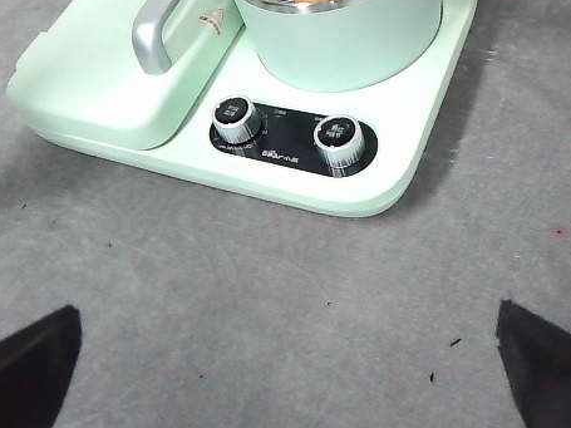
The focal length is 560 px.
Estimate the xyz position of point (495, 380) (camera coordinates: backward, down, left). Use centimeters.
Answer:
(-35.2, 10.2, -12.8)

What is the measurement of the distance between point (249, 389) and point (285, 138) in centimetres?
17.8

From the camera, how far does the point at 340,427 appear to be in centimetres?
36.1

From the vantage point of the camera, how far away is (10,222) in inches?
20.51

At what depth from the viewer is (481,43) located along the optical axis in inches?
19.24

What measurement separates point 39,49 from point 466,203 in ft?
1.267

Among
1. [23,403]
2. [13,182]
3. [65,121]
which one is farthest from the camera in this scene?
[13,182]

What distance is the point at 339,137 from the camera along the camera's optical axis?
0.384m

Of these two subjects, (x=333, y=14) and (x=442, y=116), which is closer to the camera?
(x=333, y=14)

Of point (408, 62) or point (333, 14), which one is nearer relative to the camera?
point (333, 14)

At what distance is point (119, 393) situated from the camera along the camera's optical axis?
410mm

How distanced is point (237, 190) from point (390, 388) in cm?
17.8

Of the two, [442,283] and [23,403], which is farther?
[442,283]

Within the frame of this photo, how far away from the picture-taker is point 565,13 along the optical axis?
48.2 cm

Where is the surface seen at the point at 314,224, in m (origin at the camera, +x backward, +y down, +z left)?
(-0.440, 0.008, -0.022)

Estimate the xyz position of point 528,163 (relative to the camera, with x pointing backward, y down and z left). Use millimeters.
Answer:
(-420, -37, -181)

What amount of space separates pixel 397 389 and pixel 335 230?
124 mm

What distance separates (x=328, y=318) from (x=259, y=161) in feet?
0.403

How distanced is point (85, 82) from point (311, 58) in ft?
0.623

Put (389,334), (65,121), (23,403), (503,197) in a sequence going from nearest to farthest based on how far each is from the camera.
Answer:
(23,403), (389,334), (503,197), (65,121)

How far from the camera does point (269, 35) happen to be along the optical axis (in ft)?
1.318

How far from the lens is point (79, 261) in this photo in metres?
0.478

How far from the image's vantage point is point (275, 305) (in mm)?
414
